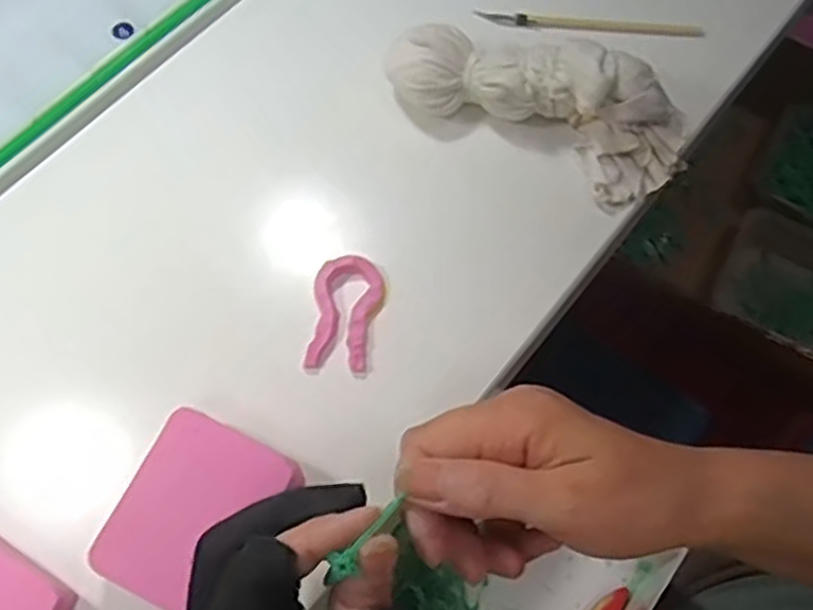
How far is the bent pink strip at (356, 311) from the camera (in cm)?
35.6
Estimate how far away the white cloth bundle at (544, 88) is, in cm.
38.2
